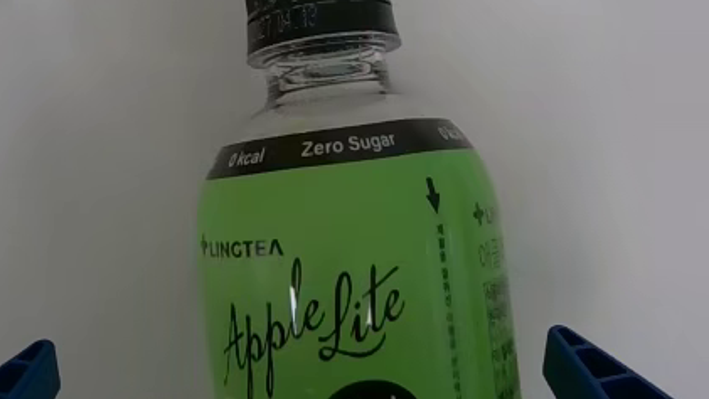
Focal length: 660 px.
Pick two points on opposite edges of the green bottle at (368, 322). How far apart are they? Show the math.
Physical size: about 5.8 cm
Edge pixels: (210, 341), (509, 306)
Apparent size = sqrt((509 - 210)^2 + (341 - 306)^2) = 301 px
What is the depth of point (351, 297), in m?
0.110
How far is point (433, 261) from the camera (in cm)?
11.3
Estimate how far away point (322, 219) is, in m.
0.112
